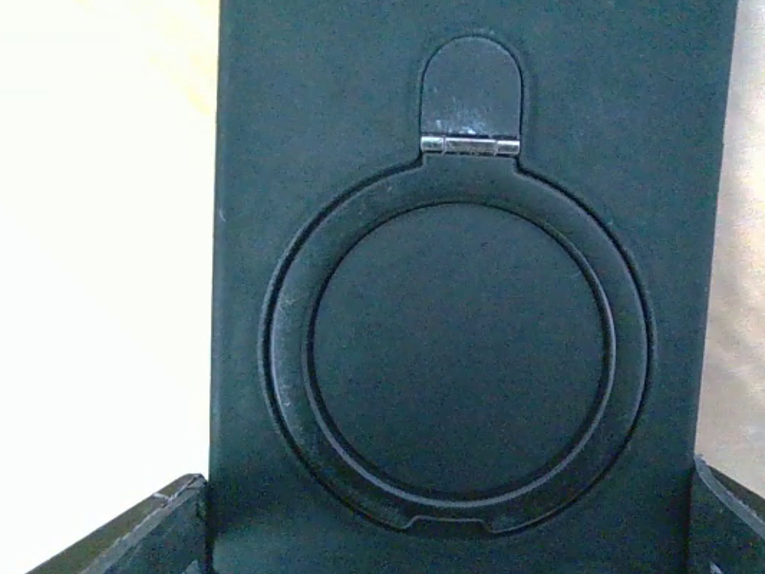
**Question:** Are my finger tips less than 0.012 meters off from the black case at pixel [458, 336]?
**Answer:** No

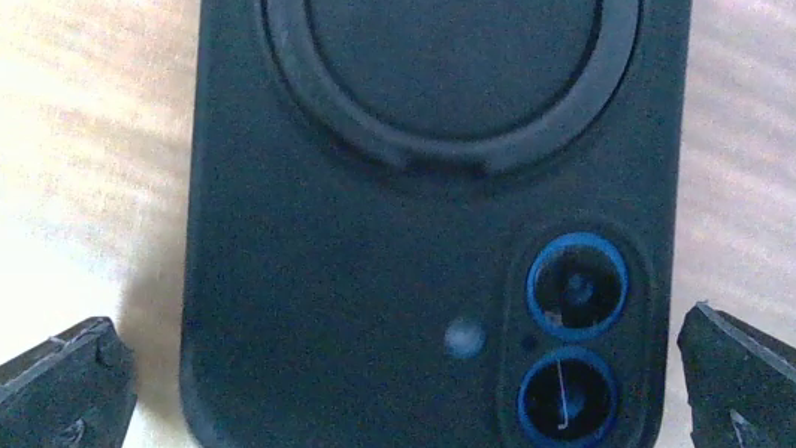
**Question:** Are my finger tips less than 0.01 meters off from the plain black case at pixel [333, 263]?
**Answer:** No

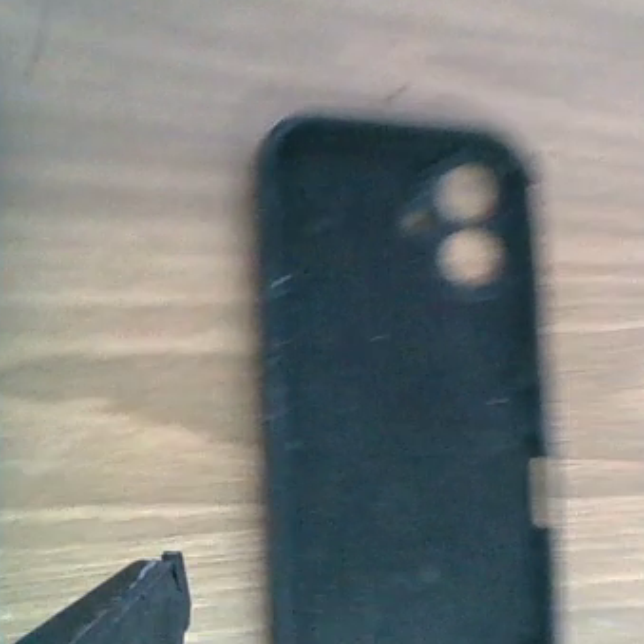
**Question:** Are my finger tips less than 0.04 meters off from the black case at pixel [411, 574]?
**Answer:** No

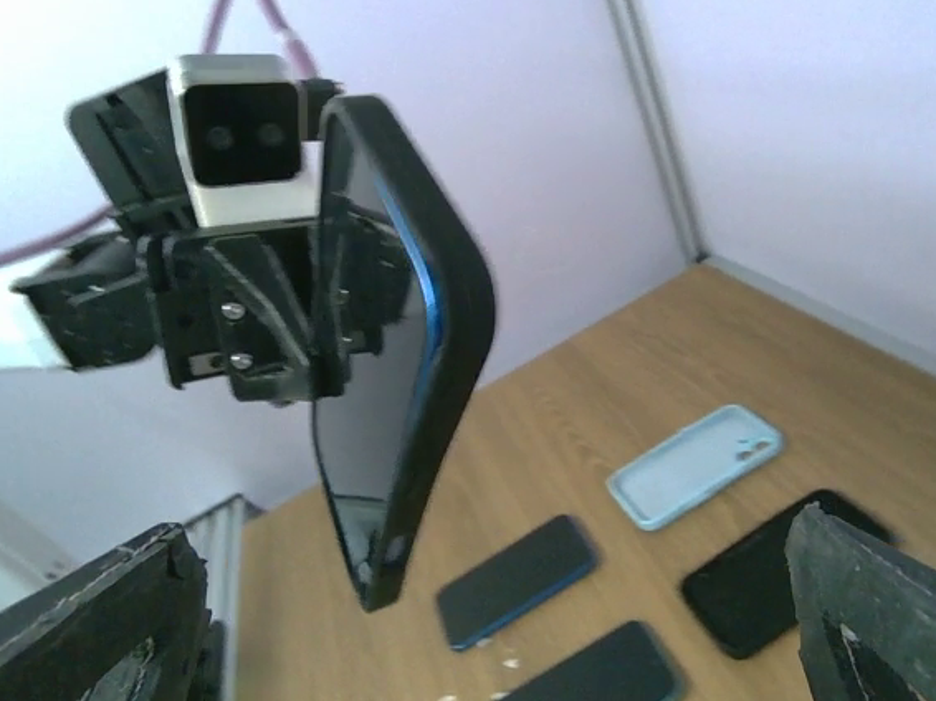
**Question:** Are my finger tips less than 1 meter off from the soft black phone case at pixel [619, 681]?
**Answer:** Yes

